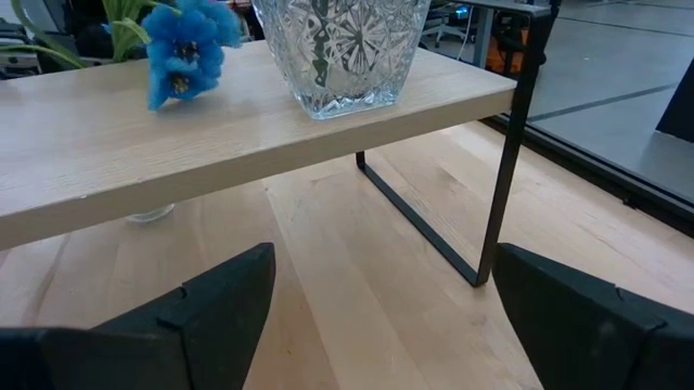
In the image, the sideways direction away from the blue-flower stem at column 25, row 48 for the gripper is right.
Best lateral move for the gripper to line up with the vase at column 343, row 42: left.
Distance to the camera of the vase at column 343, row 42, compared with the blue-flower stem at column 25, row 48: closer.
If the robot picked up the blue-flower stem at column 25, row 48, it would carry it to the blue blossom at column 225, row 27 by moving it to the right in the frame.
